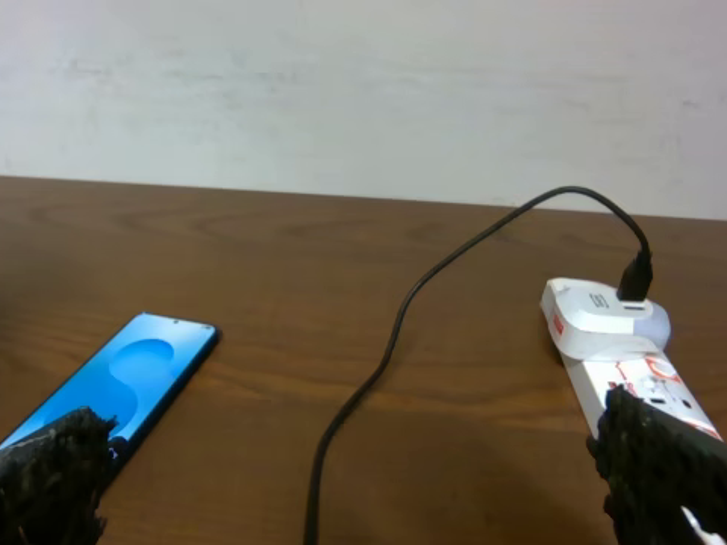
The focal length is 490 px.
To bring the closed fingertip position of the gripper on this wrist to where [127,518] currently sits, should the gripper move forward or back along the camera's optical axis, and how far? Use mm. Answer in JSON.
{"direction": "forward", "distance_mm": 152}

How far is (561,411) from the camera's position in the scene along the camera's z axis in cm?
32.1

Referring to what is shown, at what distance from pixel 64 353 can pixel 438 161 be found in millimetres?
431

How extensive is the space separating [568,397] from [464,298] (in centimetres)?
12.3

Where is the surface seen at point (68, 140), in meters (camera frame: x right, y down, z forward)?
(-0.382, -0.172, 0.614)

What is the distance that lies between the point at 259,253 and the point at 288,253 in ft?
0.09

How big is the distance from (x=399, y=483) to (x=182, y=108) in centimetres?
50.0

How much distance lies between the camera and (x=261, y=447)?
288mm

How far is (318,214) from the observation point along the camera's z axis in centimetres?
56.6

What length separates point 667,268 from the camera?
479 mm

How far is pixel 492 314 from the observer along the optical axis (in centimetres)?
40.9

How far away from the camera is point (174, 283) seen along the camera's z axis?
17.19 inches

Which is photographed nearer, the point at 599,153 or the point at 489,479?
the point at 489,479

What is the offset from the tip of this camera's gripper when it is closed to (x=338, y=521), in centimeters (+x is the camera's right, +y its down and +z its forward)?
(-0.8, 9.4, 15.7)

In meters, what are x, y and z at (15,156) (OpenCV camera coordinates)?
(-0.468, -0.156, 0.634)

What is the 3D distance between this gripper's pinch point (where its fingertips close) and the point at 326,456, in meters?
0.20

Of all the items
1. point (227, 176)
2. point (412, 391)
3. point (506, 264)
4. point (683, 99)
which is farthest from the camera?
point (227, 176)

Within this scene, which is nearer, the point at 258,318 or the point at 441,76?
the point at 258,318

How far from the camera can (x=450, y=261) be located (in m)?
0.48

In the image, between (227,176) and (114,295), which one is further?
(227,176)

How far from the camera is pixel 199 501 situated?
25.7 cm

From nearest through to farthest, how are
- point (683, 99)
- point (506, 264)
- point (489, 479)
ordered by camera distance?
point (489, 479), point (506, 264), point (683, 99)

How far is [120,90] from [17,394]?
403 millimetres

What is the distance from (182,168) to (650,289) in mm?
538

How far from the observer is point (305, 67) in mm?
544

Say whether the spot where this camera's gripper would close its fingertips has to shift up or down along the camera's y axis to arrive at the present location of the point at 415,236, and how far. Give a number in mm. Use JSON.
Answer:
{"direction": "up", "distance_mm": 72}

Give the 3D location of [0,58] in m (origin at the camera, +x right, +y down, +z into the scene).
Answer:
(-0.441, -0.261, 0.570)
